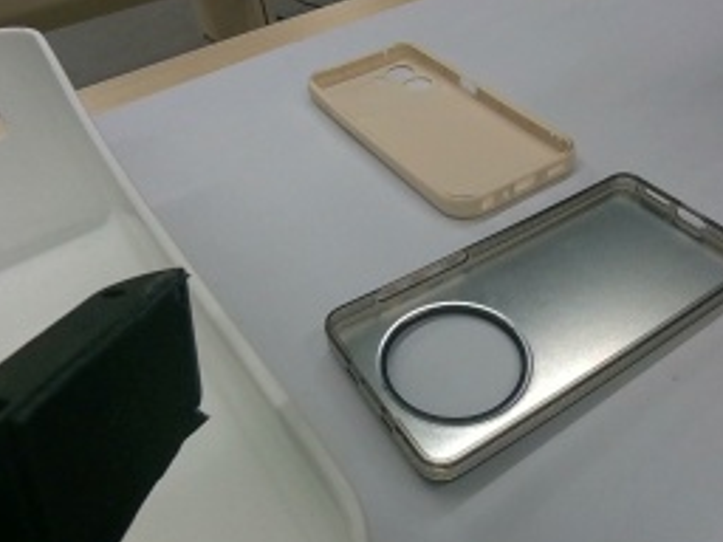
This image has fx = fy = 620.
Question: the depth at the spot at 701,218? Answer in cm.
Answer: 25.9 centimeters

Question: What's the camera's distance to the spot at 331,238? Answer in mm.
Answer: 285 millimeters

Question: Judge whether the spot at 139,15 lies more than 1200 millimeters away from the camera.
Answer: Yes

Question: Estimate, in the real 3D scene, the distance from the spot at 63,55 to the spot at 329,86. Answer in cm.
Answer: 218.7 centimeters

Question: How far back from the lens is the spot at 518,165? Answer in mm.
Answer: 305 millimeters

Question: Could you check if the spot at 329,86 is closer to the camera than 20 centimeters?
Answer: No

